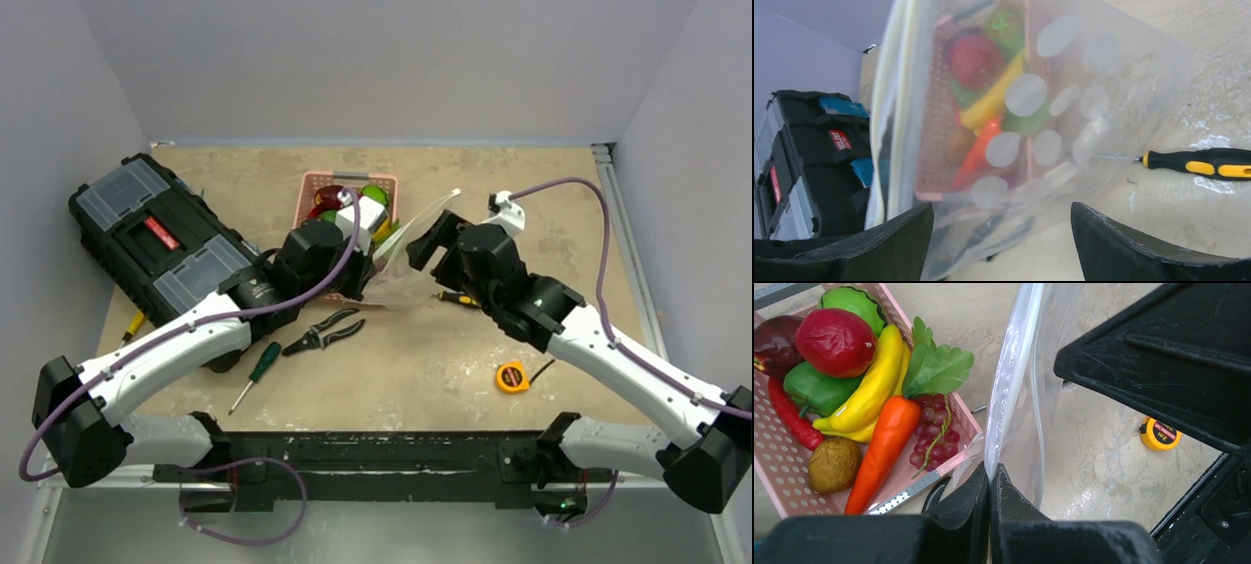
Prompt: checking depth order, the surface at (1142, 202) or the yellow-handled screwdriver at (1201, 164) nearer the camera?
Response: yellow-handled screwdriver at (1201, 164)

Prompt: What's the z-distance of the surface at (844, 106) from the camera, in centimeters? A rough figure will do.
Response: 56

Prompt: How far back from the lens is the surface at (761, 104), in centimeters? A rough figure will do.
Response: 61

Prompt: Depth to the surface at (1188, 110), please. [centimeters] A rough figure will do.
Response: 30

